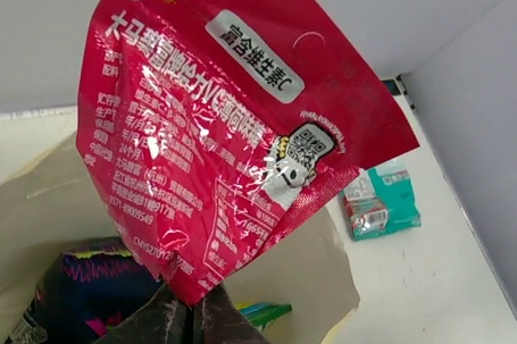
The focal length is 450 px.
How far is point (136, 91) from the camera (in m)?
0.104
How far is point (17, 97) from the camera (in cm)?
49.0
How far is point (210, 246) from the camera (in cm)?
10.7
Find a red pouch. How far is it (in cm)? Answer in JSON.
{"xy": [233, 111], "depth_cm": 10.6}
